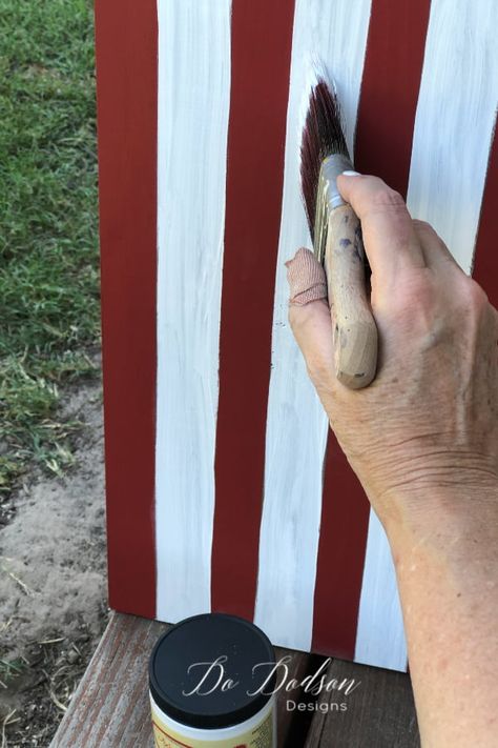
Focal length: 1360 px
Is the distance from the camera to the wooden brush handle greater than the distance to the brush bristles? Answer: No
how far is it the paint brush near 336,238 to the wooden brush handle near 349,300 Answer: About 0.050 m, straight-line.
Checking: how far is pixel 470,401 from my camera right now? Answer: Approximately 0.725 m.
What's nearer the camera in this picture, pixel 379,588 or the paint brush? Answer: The paint brush, by the look of it.
Compute the depth of the black jar lid in camera coordinates. Answer: 0.884 m from the camera.
Using depth, how far is pixel 379,588 from the black jar lid near 208,650? Answer: My estimate is 0.177 m.
